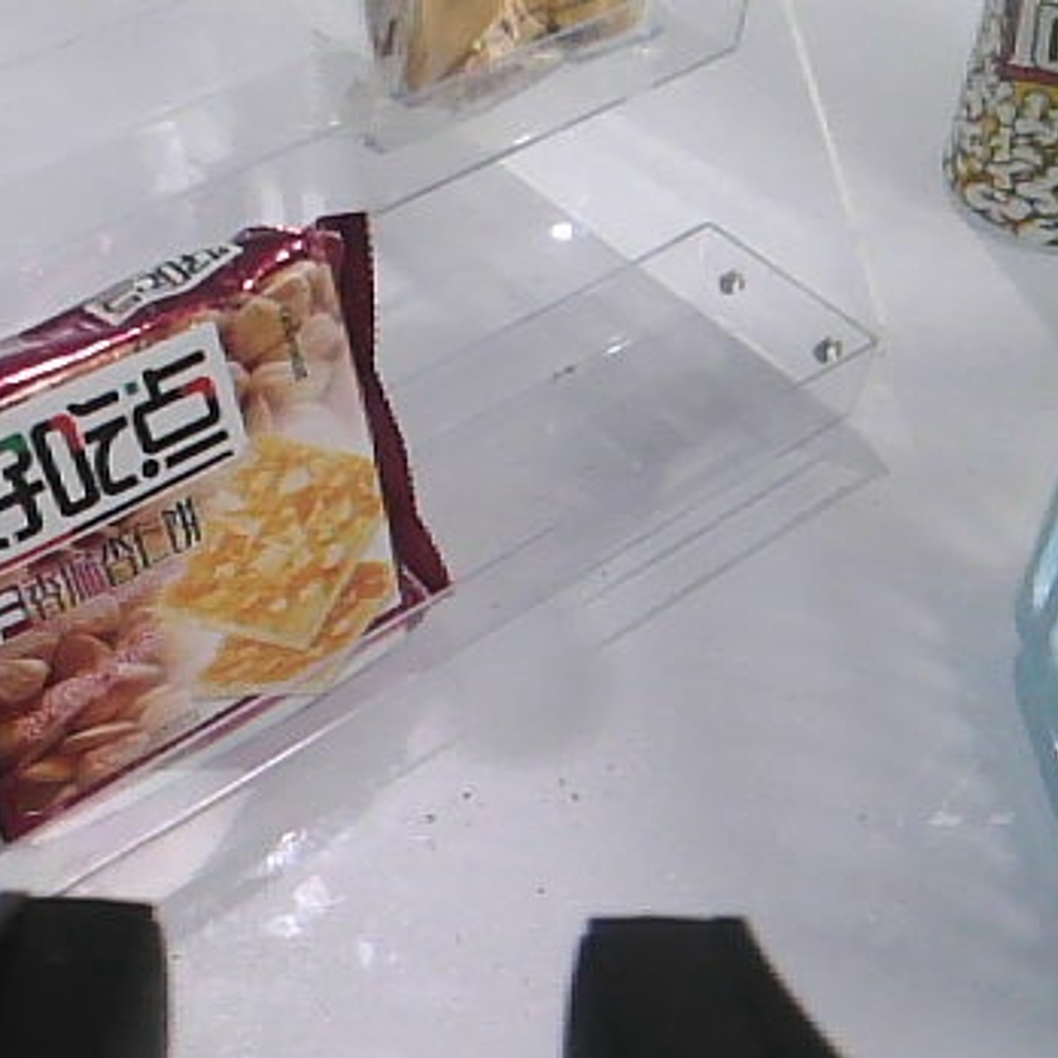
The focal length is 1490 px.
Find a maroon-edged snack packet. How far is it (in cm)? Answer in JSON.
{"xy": [135, 524], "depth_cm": 35.2}
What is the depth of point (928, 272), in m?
0.555
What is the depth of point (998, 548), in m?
0.470
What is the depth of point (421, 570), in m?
0.426
